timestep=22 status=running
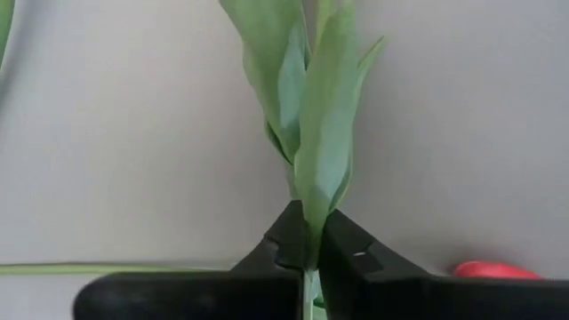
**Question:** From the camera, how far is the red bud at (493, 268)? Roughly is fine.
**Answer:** 12 cm

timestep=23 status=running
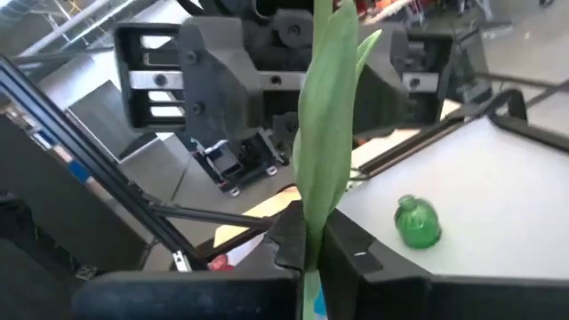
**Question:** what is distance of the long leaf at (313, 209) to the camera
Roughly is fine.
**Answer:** 9 cm

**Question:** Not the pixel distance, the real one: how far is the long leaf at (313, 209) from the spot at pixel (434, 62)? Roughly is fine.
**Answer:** 13 cm

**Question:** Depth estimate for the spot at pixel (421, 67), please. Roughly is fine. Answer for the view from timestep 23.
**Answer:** 17 cm

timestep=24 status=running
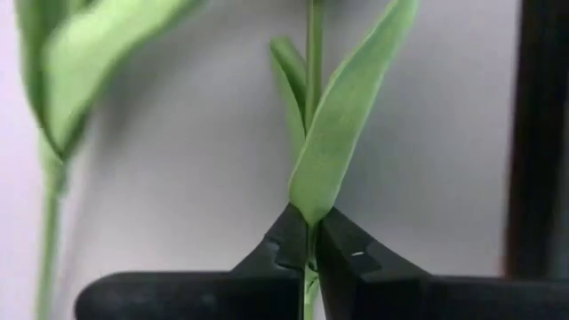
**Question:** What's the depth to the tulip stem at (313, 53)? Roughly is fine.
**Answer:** 8 cm

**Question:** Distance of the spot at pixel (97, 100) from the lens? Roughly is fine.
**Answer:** 10 cm

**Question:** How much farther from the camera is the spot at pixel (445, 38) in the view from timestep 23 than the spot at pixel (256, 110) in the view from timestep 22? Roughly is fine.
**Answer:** 5 cm

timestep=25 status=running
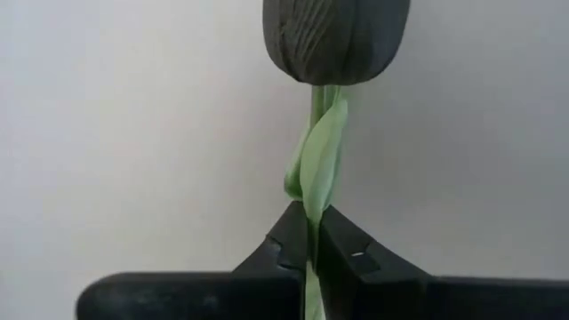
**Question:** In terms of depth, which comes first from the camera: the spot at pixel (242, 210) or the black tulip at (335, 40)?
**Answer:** the black tulip at (335, 40)

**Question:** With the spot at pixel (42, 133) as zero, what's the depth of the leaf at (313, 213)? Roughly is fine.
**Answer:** -9 cm

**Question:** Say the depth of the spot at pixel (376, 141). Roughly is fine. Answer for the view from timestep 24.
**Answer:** 9 cm

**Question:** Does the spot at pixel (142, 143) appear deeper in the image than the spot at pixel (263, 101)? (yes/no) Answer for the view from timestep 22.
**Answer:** yes

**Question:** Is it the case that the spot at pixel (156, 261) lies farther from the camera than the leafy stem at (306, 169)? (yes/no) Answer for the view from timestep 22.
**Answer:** yes

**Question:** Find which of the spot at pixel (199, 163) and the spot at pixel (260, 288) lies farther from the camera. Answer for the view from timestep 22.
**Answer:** the spot at pixel (199, 163)

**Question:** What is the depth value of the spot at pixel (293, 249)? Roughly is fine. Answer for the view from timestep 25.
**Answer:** 7 cm

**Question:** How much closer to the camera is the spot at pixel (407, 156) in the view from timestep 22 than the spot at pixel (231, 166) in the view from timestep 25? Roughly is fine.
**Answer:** 4 cm

